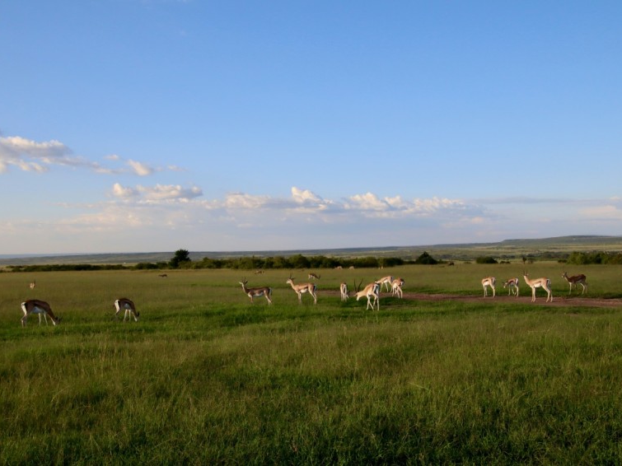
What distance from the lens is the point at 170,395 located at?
716 centimetres

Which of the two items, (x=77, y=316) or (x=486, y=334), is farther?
(x=77, y=316)

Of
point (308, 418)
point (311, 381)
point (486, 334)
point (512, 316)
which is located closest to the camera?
point (308, 418)

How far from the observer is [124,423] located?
19.2ft

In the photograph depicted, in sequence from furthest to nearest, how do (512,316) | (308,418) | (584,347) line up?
(512,316) → (584,347) → (308,418)

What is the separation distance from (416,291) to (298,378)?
2221cm

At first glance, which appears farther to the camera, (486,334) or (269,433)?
(486,334)

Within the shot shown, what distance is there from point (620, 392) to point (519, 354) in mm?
2494

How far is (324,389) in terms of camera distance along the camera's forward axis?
287 inches

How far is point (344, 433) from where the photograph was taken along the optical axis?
17.3 ft

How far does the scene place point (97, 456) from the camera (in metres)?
4.93

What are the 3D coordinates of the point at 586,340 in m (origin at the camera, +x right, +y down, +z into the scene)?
(5.61, 2.19, 9.95)

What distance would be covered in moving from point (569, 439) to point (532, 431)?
0.36m

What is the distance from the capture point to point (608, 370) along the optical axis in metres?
7.56

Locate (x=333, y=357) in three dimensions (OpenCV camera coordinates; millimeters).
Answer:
(418, 2336, 9258)

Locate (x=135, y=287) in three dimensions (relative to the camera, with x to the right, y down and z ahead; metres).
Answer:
(-11.80, 3.70, 33.63)

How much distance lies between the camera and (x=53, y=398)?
6.73 m

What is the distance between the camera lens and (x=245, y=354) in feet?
31.9

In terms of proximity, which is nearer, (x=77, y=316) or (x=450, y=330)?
(x=450, y=330)

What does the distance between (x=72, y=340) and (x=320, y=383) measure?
761cm

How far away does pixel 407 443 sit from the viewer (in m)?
5.06

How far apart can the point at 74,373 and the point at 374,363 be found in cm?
517

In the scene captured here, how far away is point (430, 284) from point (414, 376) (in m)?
26.1
